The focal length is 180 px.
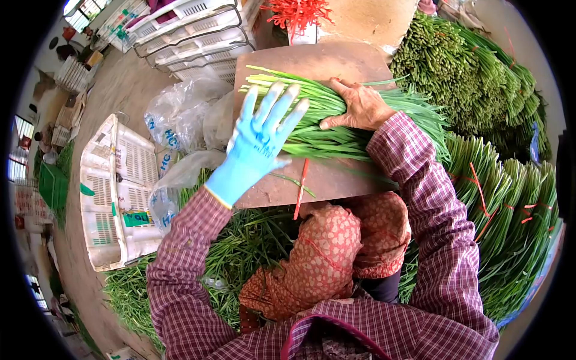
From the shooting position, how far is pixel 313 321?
0.220 m

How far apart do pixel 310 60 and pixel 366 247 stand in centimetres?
48.2

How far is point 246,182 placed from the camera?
0.912ft

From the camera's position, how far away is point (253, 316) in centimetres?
41.8

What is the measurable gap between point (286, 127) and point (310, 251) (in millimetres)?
219

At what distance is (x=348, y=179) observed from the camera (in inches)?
14.00

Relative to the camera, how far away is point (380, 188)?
354mm

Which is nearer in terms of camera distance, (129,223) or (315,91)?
(315,91)

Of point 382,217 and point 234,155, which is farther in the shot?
point 382,217

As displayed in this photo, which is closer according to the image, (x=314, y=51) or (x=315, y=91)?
(x=315, y=91)

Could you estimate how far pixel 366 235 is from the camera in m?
0.366

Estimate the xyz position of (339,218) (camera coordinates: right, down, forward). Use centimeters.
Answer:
(8.7, 7.4, 31.0)

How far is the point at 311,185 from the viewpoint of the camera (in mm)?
359

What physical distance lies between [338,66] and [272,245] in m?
0.581

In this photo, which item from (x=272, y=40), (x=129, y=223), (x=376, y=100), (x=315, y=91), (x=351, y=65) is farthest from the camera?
(x=272, y=40)

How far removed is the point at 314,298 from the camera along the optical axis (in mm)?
307

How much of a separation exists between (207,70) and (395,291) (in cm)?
104.3

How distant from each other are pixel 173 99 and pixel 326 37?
0.618 m

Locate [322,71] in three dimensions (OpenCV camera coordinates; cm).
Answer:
(8.4, -26.7, 41.2)

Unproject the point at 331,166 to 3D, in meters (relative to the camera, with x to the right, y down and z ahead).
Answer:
(0.083, -0.019, 0.363)

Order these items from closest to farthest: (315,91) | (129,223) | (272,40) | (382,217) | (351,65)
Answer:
(315,91) → (382,217) → (351,65) → (129,223) → (272,40)

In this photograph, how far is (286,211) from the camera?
631 mm

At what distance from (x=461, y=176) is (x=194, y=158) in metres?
0.862
